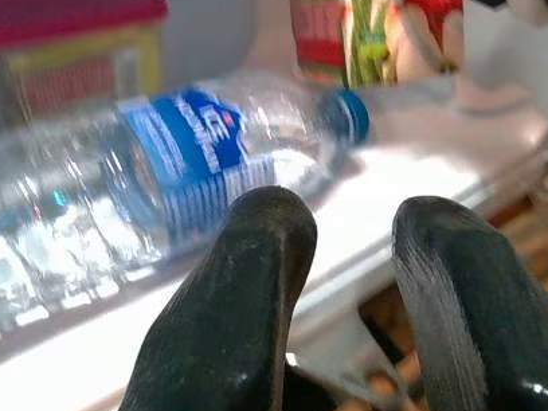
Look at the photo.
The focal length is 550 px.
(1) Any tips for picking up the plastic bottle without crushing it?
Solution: Close the jaws slowly around its body with light force, since thin plastic dents easily.
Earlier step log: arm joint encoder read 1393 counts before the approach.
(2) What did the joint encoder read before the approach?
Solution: 1393 counts
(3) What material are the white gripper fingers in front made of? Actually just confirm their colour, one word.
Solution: Black
(4) how far is it the spot near x=361, y=7 to the spot at pixel x=226, y=284
In centimeters, please.
Solution: 22.1 centimetres
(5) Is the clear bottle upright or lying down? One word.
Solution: Lying
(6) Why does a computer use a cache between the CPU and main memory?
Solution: It keeps recently used data close to the CPU so it can be read faster than from main memory.
(7) Say whether the spot near x=361, y=7 is located less than 63 centimetres from the camera that shot this. Answer yes or no.
Solution: yes
(8) Estimate depth: the spot at pixel x=403, y=271. In centimeters, please.
Solution: 9.9 centimetres
